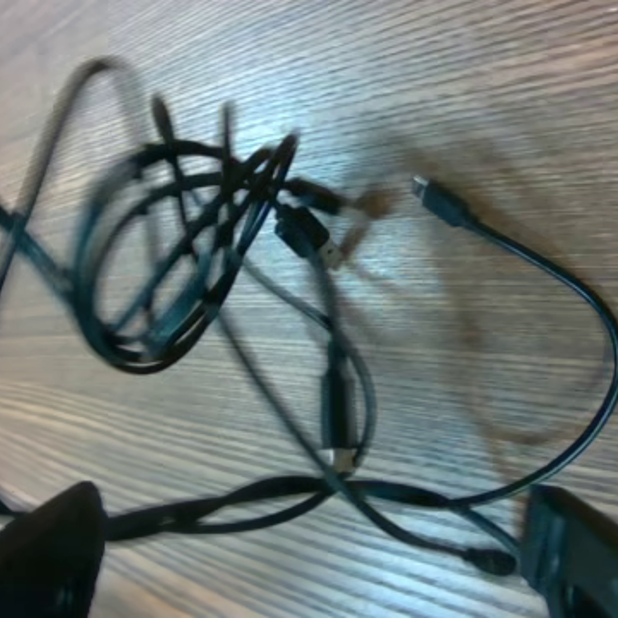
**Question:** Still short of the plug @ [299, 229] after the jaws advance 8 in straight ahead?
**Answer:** no

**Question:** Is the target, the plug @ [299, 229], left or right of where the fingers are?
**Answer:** left

